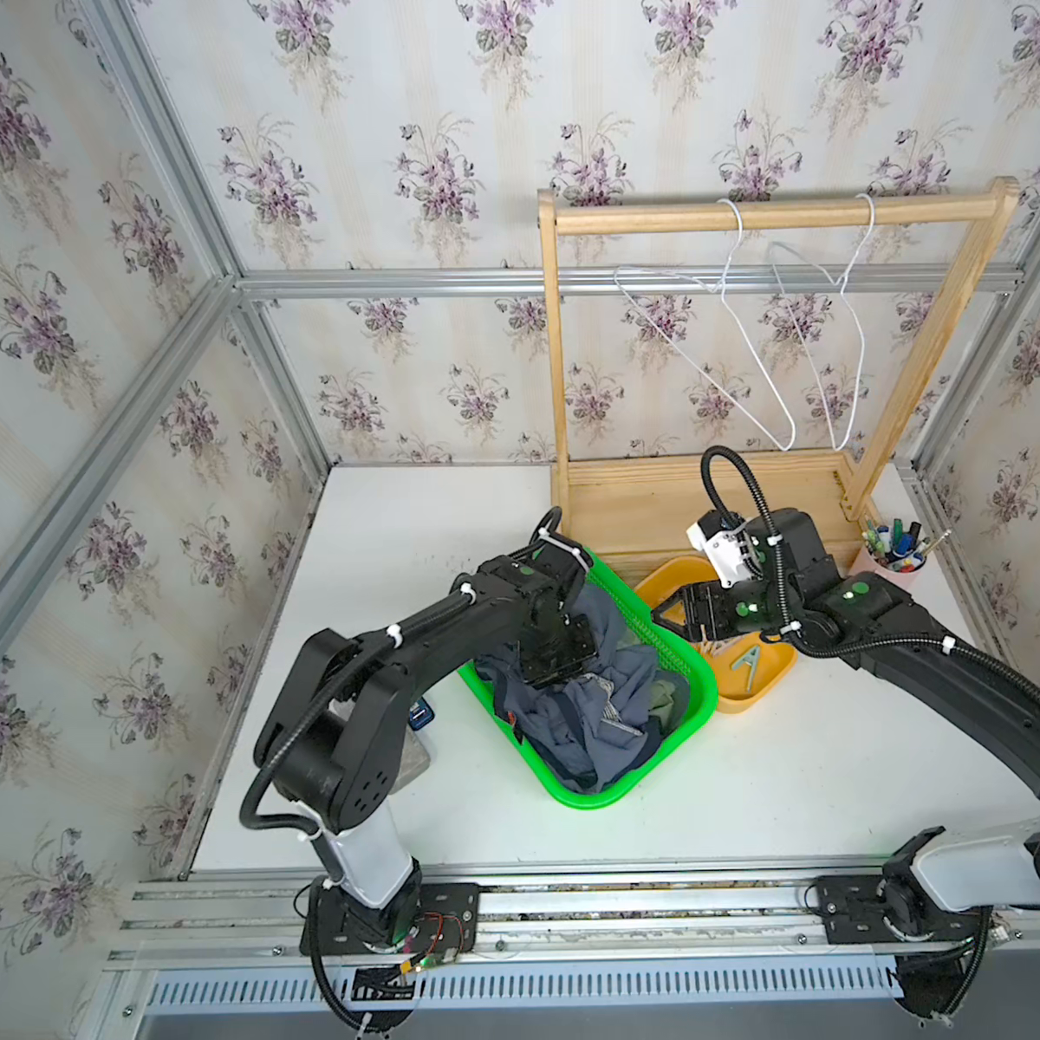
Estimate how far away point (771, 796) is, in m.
0.847
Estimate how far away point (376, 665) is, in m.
0.492
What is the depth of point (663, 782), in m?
0.856
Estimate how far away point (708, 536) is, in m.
0.739
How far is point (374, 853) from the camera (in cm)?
57.3
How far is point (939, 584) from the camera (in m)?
1.070
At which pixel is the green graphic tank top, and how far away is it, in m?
(671, 690), 0.880 m
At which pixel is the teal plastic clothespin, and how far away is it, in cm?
(750, 658), 95.4 cm
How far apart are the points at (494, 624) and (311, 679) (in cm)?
16.5
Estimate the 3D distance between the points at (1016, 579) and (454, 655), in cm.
94.2
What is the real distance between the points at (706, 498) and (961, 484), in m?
0.741
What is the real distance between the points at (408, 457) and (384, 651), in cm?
81.6
